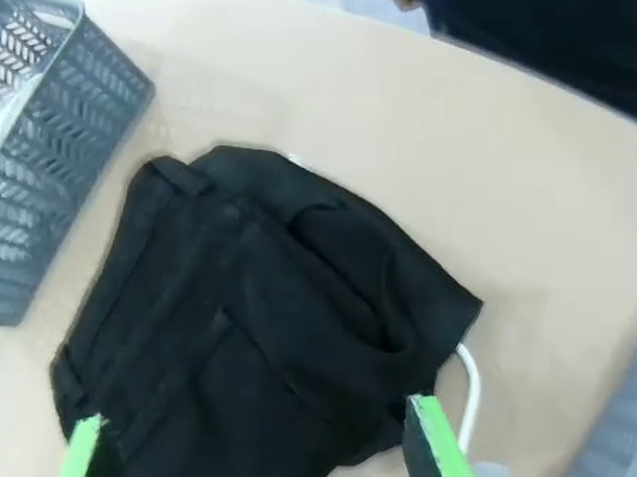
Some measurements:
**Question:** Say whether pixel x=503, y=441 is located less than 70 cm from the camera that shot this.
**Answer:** yes

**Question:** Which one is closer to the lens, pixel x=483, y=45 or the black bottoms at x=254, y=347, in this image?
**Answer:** the black bottoms at x=254, y=347

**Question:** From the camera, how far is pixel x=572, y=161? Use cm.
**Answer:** 33.3 cm

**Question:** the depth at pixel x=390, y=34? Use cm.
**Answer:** 40.1 cm

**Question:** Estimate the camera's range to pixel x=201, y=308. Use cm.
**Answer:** 28.5 cm

